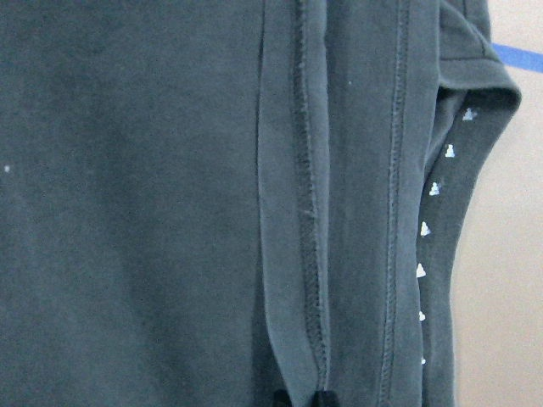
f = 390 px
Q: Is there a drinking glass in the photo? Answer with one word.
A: No
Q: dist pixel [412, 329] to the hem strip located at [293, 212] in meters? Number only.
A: 0.075
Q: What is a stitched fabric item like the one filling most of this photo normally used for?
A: It is normally worn as clothing.
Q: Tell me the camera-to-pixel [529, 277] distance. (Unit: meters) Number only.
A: 0.207
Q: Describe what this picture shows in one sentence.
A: A close-up of dark grey, stitched fabric with folds and seams, including a strip marked with small white triangles, lying on a pale beige surface with a blue line at the upper right.
